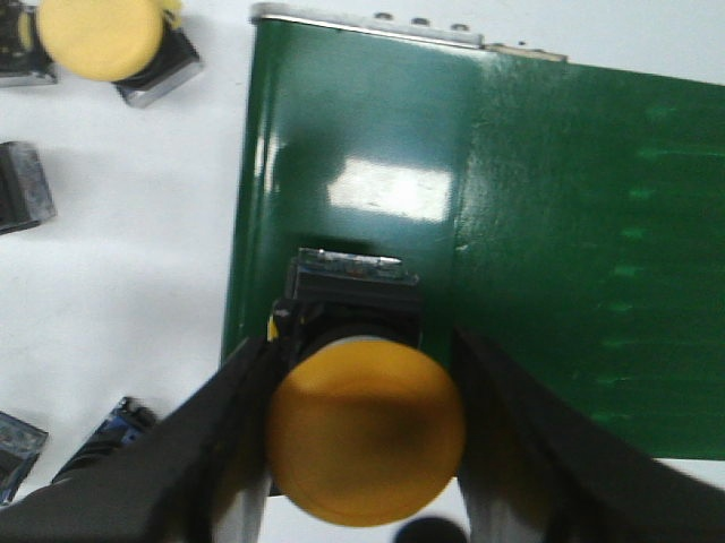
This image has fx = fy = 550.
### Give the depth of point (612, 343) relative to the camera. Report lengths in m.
0.217

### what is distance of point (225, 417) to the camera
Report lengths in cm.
8.4

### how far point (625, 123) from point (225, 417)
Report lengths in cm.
18.3

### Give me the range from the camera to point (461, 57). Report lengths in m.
0.196

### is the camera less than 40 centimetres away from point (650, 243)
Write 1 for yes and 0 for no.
1

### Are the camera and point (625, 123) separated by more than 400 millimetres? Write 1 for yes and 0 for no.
0

